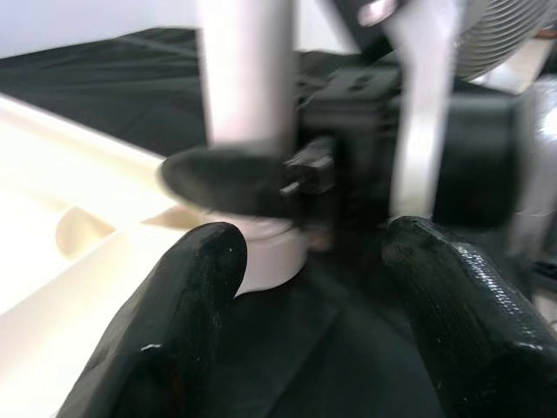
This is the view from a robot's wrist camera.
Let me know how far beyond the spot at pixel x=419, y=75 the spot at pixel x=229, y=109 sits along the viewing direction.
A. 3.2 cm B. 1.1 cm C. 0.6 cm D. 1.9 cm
A
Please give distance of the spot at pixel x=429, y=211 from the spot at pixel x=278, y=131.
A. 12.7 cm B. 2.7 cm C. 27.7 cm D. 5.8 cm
D
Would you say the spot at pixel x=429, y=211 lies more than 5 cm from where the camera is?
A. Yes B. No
A
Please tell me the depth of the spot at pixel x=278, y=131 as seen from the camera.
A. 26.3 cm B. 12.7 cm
B
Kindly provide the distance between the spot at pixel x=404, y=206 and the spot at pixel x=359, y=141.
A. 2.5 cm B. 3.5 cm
A
